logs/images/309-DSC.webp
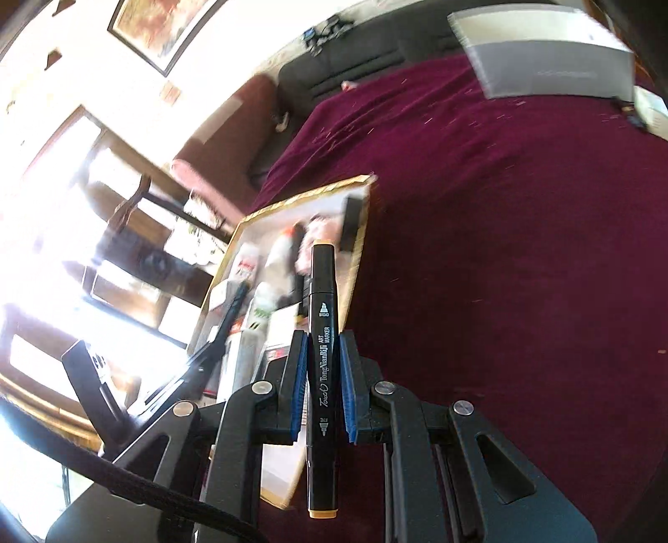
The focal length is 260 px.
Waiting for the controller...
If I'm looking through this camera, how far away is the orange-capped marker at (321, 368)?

About 10.4 cm

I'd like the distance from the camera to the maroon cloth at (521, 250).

About 15.6 cm

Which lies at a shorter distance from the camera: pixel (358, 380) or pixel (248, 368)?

Pixel (358, 380)

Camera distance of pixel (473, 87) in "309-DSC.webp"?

About 26.8 cm

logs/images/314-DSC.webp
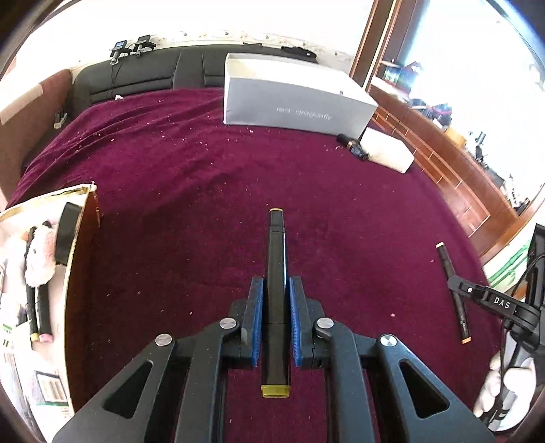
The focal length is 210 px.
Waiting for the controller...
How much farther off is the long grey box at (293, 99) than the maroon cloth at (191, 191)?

About 8.0 cm

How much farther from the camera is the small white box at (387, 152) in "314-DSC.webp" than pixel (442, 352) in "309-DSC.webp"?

17.1 cm

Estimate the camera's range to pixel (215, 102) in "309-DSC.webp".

About 166.7 cm

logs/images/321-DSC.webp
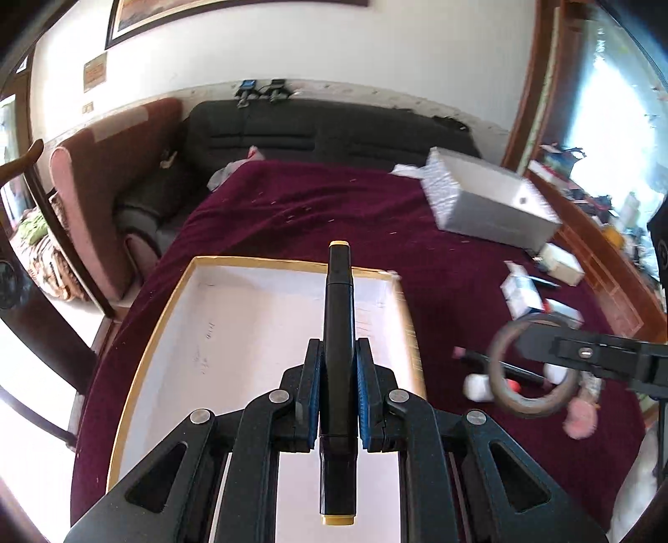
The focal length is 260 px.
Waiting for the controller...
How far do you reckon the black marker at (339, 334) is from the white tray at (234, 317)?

About 16.9 cm

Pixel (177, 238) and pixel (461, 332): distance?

About 40.5 cm

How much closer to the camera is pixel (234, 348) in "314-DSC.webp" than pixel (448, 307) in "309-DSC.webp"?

11.1 cm

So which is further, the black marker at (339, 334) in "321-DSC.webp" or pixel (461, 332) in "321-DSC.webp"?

Pixel (461, 332) in "321-DSC.webp"

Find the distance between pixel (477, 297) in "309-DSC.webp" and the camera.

About 16.6 cm

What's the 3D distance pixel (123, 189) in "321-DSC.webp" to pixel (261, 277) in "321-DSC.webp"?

About 117.1 cm

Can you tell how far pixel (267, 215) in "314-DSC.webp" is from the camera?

About 21.5 cm

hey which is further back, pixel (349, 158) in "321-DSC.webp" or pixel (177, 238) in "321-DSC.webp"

Pixel (349, 158) in "321-DSC.webp"

